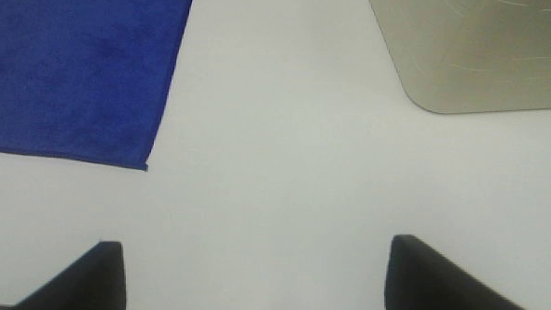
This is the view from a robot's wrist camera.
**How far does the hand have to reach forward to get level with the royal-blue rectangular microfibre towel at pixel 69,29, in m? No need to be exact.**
0.37 m from the fingertips.

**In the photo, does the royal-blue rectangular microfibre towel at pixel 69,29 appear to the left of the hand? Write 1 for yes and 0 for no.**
1

